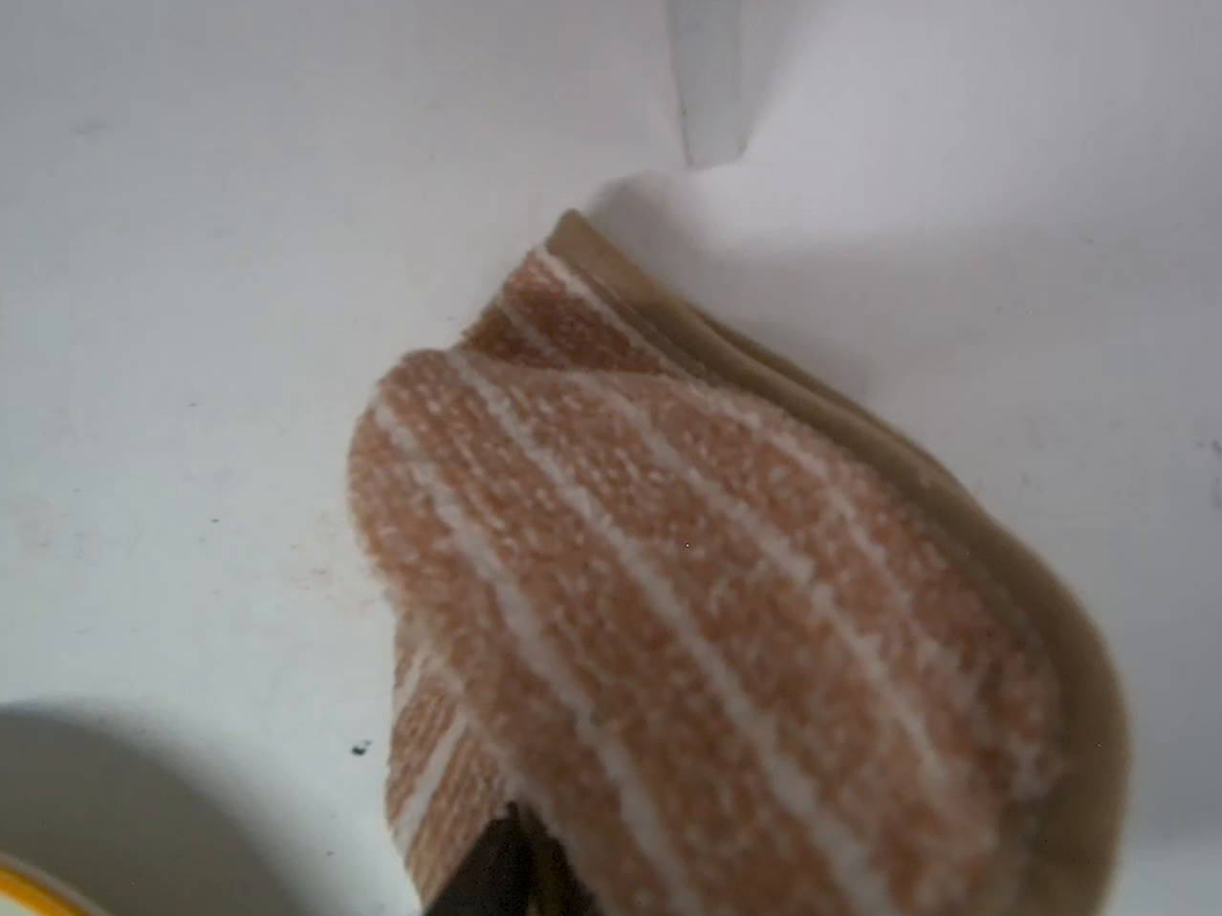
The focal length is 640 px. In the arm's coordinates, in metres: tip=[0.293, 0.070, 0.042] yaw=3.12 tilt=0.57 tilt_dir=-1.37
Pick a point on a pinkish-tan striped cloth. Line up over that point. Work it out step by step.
Pinkish-tan striped cloth: at (825, 803)
Spot straight below the gripper: (682, 773)
Error right in the image ≈ 0.023 m
Error up in the image ≈ 0.013 m, after correcting for the viewing angle (in raw pixels, the point is below the landing spot)
Image right, in the arm's axes = (cos(yaw), sin(yaw)) = (cos(3.12), sin(3.12)) = (-1.000, 0.022)
Image up, in the arm's axes = (-sin(yaw), cos(yaw)) = (-0.022, -1.000)
Move = error right × image right + error up × image up = 0.023 × (-1.000, 0.022) + 0.013 × (-0.022, -1.000) = (-0.023, -0.012) m
New position = tip + move = (0.293, 0.070) + (-0.023, -0.012) = (0.270, 0.058) m
Length of the move = √((-0.023)² + (-0.012)²) = 0.026 m
Lined up already (within 0.02 m)? 0.026 ≥ 0.02, so no
